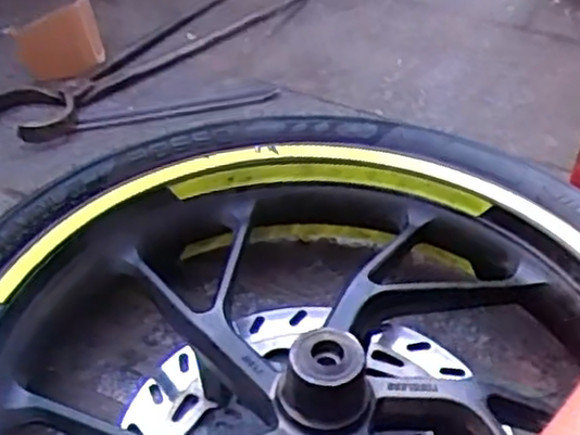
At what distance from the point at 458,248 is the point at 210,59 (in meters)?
0.498

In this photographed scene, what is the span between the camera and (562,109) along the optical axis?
0.933 m

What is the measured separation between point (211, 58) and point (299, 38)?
0.431ft

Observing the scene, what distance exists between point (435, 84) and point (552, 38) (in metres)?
0.253

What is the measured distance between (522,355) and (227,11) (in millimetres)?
696

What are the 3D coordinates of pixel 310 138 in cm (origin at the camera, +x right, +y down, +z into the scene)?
(1.7, -6.7, 65.6)

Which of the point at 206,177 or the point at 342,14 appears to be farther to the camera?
the point at 342,14

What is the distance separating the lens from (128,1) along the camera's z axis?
3.624 feet

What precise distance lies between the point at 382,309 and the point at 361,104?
42.4cm

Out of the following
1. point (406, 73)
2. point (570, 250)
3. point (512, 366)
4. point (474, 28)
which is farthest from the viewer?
point (474, 28)

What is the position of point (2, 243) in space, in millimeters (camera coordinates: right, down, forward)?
(-198, 18, 537)

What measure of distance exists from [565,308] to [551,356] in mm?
74

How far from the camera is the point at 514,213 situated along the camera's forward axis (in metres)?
0.596

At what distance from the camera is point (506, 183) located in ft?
1.992

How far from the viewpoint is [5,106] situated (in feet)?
2.846

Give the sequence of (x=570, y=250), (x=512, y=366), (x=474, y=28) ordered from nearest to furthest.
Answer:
(x=570, y=250) < (x=512, y=366) < (x=474, y=28)

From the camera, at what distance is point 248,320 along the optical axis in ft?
2.116

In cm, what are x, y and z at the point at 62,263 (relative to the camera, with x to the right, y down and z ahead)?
(-16.3, 3.3, 55.8)

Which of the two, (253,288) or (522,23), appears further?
(522,23)

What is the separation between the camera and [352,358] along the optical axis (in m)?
0.462

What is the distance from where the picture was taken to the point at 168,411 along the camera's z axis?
1.896 feet

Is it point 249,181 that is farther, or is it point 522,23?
point 522,23

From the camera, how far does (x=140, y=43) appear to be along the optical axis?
104.3 cm
